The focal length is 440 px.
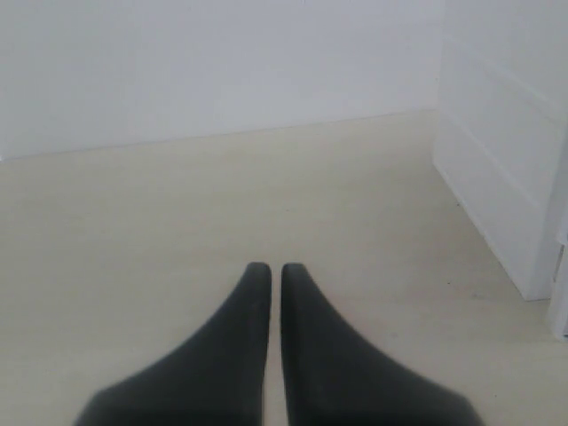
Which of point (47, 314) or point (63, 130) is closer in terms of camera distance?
point (47, 314)

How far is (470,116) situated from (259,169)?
268mm

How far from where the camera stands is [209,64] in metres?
0.61

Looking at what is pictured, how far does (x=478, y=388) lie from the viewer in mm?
274

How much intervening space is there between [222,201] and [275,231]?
95 mm

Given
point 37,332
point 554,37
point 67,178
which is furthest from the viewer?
point 67,178

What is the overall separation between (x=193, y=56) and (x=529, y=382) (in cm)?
53.1

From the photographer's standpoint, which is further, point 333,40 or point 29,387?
point 333,40

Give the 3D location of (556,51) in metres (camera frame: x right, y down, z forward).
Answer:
(0.155, -0.080, 0.250)

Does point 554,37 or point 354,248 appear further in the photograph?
point 354,248

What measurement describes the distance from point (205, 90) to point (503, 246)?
0.45 meters

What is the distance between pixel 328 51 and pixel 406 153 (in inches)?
7.57

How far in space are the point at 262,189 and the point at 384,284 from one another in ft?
0.68

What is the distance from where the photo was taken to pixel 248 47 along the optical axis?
60.9cm

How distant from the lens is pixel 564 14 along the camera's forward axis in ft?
0.78

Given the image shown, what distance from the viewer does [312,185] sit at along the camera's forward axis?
512 mm

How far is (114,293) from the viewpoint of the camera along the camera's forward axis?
1.290 feet

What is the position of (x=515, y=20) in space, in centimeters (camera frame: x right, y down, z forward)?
(15.2, -11.3, 28.9)

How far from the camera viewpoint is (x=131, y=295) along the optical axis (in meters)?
0.39

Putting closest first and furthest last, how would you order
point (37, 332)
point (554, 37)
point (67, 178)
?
point (554, 37)
point (37, 332)
point (67, 178)

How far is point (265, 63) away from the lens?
2.043 ft

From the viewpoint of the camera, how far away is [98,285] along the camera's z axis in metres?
0.41

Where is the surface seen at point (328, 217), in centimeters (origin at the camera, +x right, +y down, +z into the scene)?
(4.8, 2.5, 45.1)
